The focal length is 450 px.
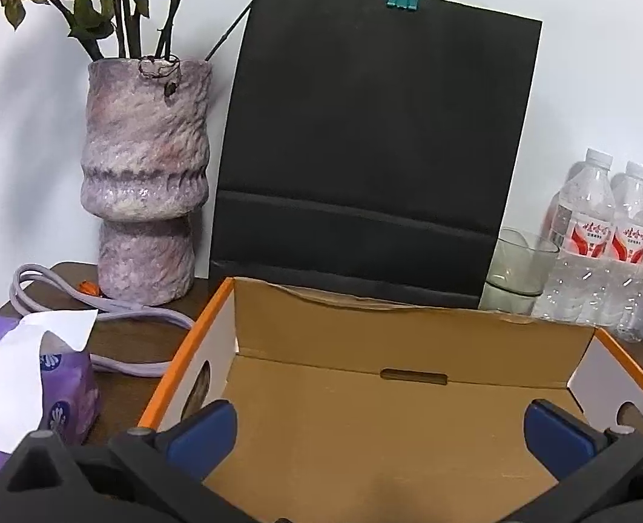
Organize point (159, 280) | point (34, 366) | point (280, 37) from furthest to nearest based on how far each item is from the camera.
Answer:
point (159, 280) > point (280, 37) > point (34, 366)

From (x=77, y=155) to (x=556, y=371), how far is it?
0.578m

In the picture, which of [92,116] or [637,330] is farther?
[637,330]

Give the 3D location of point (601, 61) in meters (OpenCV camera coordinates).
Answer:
(0.316, -0.243, 0.417)

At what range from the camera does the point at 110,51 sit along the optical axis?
38.4 centimetres

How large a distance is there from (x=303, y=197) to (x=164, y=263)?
15.6 centimetres

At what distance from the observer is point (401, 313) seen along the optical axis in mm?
351

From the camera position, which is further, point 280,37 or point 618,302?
point 618,302

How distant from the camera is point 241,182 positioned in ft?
1.243

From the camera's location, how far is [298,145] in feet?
1.214

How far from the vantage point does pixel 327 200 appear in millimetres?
384

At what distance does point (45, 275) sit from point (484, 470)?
1.495 ft

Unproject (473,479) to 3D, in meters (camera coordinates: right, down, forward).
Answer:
(0.099, 0.145, 0.264)

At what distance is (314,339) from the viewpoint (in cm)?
36.3

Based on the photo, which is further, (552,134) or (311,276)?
(552,134)

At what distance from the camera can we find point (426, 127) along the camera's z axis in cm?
36.0

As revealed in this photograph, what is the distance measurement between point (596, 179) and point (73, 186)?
0.621 m

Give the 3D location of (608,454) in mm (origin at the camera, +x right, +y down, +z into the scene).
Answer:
(58, 39, 72)

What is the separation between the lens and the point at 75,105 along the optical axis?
0.470m

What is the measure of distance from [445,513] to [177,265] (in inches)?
13.26

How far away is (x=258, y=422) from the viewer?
29.9 centimetres

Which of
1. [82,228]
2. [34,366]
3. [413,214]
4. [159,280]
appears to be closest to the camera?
[34,366]

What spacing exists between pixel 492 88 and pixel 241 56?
0.210m
